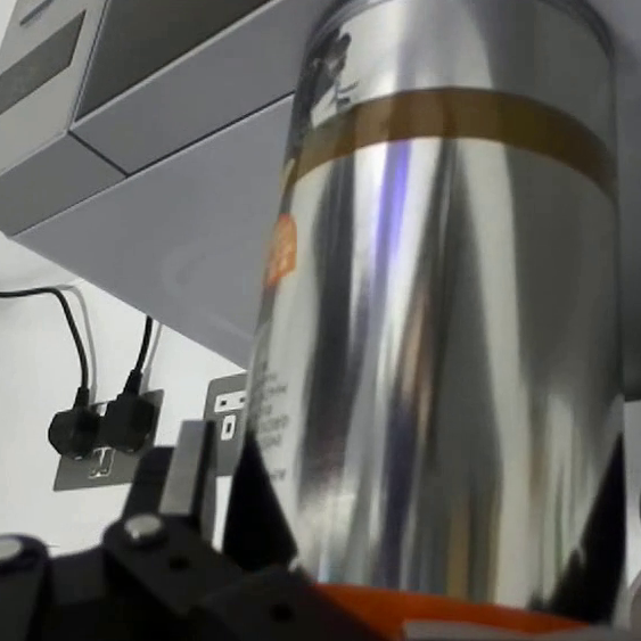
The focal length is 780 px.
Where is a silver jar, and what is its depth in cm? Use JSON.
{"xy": [453, 298], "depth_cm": 13.6}
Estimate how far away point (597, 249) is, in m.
0.148
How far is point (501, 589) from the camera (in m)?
0.120
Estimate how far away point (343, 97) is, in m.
0.165
